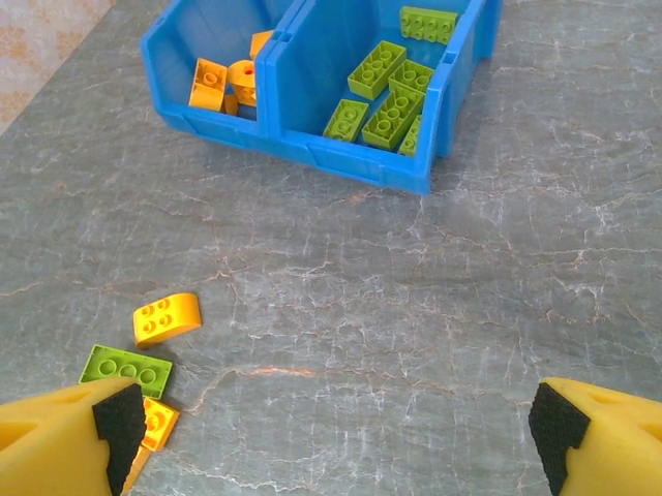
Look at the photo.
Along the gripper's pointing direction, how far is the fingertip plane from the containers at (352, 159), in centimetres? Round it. 28 cm.
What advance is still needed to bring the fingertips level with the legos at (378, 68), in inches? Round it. 15 in.
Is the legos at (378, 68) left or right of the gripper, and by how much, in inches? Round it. 2 in right.
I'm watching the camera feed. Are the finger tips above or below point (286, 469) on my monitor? Above.
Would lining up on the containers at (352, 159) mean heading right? Yep.
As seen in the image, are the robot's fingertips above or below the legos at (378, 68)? Below.
